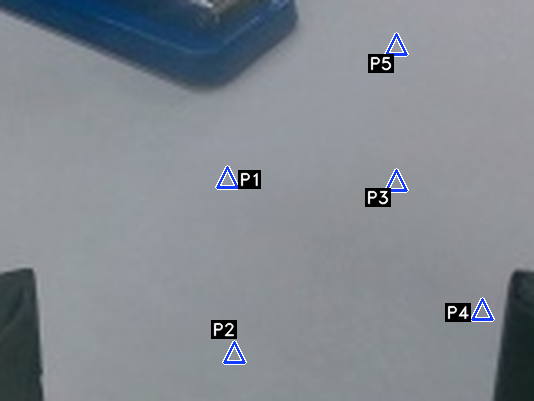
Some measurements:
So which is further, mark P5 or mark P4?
mark P5
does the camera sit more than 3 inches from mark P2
yes
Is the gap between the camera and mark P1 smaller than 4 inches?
no
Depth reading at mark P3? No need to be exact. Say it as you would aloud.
seven inches
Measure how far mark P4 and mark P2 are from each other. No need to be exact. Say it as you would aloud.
two inches
